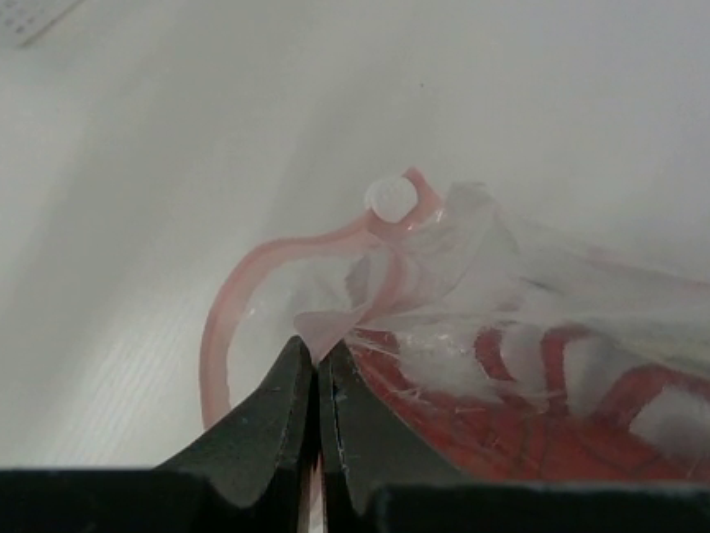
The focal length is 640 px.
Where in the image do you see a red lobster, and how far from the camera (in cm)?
[579, 396], 32.9 cm

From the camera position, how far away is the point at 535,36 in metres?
0.367

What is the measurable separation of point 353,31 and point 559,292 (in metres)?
0.195

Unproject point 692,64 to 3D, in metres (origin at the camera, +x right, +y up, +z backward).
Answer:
(0.182, 0.109, -0.349)

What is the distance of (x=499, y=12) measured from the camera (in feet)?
1.224

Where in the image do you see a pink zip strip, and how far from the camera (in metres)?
[218, 328], 0.363 metres

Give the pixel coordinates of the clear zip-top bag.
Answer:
[491, 248]

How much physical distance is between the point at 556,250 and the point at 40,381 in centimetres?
30.6

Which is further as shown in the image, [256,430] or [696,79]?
[696,79]

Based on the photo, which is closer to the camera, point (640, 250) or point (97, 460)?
point (640, 250)

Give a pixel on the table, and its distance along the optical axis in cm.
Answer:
(628,27), 35.9 cm

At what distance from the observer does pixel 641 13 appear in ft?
1.178

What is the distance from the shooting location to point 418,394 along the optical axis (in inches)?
13.18

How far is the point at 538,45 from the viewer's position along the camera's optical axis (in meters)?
0.365

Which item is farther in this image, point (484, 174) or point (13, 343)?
point (13, 343)

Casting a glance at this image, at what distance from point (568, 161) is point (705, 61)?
0.300 ft

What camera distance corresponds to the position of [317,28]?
1.282ft

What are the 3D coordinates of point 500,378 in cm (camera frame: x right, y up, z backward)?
(7.5, -5.7, -33.3)

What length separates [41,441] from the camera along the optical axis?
1.208ft

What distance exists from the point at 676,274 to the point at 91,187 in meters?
0.338

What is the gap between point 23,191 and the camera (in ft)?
1.321
